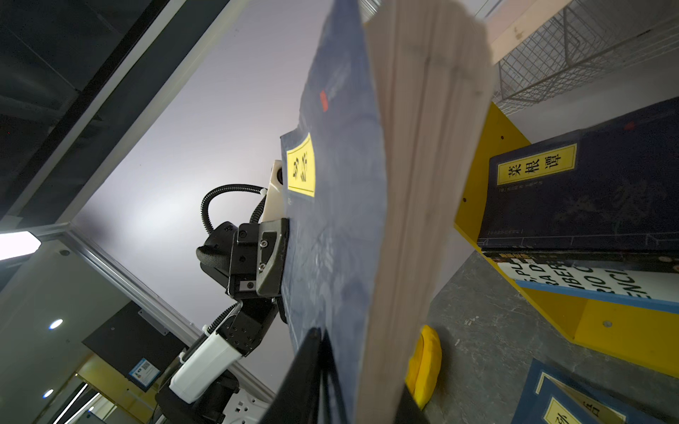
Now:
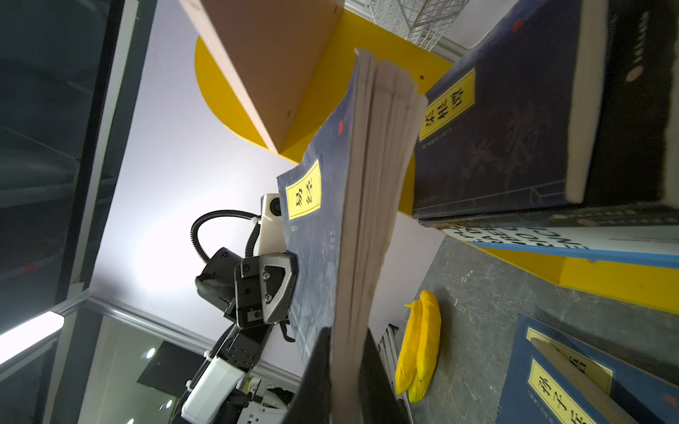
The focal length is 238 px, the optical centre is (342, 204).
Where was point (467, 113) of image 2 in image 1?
[564, 174]
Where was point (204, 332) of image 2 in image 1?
[177, 306]
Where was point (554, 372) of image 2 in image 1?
[576, 410]
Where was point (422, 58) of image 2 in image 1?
[504, 123]
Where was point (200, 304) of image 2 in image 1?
[188, 276]
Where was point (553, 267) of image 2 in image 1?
[573, 323]
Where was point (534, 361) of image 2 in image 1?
[553, 399]
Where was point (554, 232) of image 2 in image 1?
[631, 278]
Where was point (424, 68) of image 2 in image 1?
[505, 131]
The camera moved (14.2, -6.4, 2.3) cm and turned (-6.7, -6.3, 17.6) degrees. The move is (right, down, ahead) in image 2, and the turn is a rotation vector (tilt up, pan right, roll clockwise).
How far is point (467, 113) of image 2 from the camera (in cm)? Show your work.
In image 1: (564, 174)
Lens distortion: small
With the camera's turn undone = (564, 174) rotated by (6.7, 6.3, -17.6) degrees = (601, 58)
Disparity in x = 601 − 467 = 134 px
Pixels from centre = 601 − 342 = 259 px
Depth = (focal length × move right − pixels from centre × move ahead) / disparity = (238 × 14.2 − 259 × 2.3) / 134 = (3379.6 − 595.7) / 134 = 2783.9 / 134 = 20.8 cm
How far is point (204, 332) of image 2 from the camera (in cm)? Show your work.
In image 1: (177, 306)
Lens distortion: small, but non-square pixels can throw off triangulation
Depth ≈ 77.3 cm
